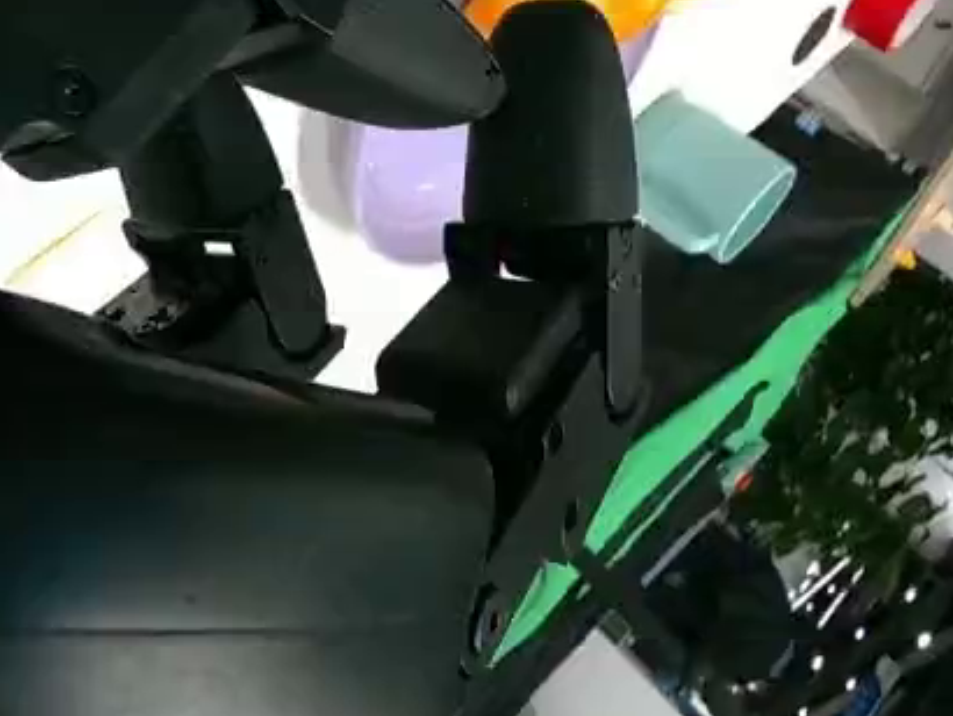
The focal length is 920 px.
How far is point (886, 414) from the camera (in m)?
3.99
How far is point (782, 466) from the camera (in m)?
4.10
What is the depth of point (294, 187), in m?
0.34
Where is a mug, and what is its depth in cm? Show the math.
Location: (714, 184)
Edges: (664, 236), (729, 129)
Size in pixels = sqrt((729 - 664)^2 + (236 - 129)^2) = 125 px
Physical size ≈ 8.0 cm
Distance from the camera = focal length * physical size / size in pixels = 920 * 8.0 / 125 = 58.9 cm
